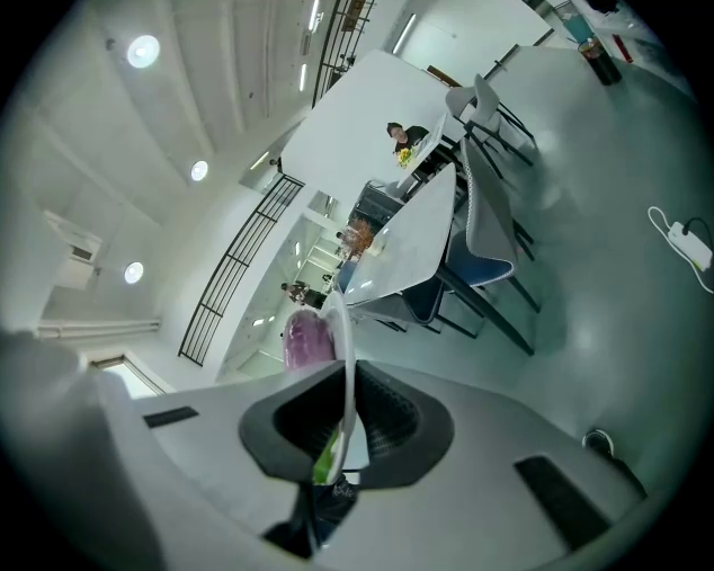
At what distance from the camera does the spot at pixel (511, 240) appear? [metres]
0.459m
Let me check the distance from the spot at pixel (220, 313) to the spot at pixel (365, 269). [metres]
4.770m
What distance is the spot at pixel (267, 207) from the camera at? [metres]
4.703m
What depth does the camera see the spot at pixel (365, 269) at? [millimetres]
1248mm
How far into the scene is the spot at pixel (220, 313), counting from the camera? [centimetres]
391.8cm
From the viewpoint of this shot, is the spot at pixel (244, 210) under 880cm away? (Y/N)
Y
